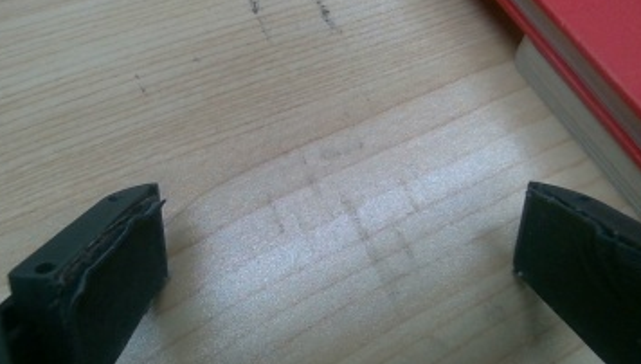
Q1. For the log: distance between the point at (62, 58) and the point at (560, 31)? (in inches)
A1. About 5.8 inches, straight-line.

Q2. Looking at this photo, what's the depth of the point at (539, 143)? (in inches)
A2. 4.5 inches or so.

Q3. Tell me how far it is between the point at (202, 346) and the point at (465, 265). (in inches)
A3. Straight line: 2.7 inches.

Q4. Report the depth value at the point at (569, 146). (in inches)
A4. Roughly 4.5 inches from the viewpoint.

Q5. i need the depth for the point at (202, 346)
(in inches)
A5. Depth: 3.6 inches.

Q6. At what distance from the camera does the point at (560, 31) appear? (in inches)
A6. Looks like 4.2 inches.

